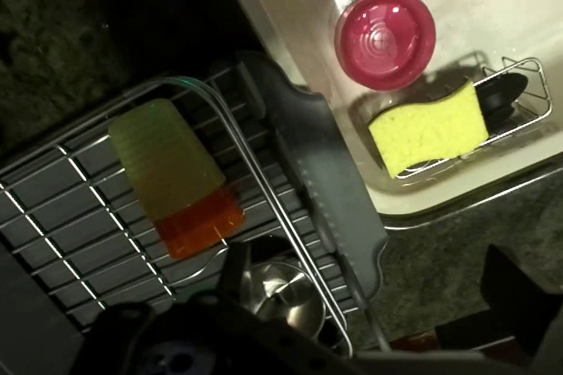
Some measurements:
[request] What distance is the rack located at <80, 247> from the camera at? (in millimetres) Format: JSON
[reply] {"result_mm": 476}
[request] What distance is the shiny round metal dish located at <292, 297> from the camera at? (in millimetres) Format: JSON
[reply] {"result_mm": 435}
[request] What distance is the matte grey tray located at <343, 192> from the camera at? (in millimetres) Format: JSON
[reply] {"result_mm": 436}
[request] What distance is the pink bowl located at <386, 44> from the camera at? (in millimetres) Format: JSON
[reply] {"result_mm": 586}
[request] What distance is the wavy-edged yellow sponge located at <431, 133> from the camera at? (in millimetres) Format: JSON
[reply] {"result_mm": 475}
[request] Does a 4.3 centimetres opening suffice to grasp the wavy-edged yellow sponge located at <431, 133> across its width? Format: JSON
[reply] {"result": false}
